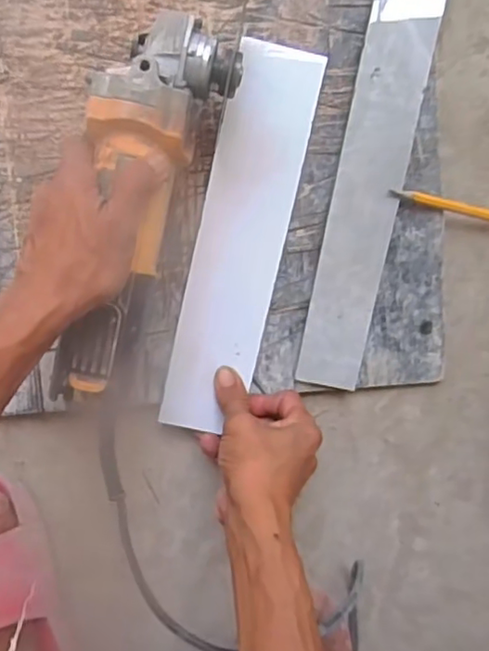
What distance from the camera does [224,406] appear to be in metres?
0.46

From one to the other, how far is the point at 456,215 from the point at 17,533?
433 millimetres

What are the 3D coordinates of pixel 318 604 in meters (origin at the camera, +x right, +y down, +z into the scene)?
(0.063, 0.240, 0.503)

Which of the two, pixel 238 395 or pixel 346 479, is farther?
pixel 346 479

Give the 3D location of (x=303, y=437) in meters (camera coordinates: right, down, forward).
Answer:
(0.042, 0.081, 0.425)

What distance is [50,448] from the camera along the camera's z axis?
0.49m

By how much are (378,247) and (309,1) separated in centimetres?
19.1

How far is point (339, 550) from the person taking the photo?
0.51 m

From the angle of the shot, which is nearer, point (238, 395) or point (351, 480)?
point (238, 395)

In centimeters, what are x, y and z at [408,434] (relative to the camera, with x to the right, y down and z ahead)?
(13.6, 9.2, 49.9)

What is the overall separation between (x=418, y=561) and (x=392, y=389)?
157 millimetres

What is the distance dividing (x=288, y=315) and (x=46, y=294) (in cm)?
20.2

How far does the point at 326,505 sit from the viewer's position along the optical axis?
0.51 m

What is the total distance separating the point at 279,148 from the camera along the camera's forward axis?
18.17 inches

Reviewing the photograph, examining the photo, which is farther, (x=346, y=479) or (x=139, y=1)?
(x=346, y=479)

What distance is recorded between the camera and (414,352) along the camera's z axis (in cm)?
48.7

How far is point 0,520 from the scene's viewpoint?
1.530ft

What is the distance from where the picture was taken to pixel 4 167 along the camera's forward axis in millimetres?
458

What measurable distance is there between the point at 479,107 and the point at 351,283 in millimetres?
175

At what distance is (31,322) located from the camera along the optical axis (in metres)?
0.33

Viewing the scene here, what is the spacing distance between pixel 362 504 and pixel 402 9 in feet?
1.28
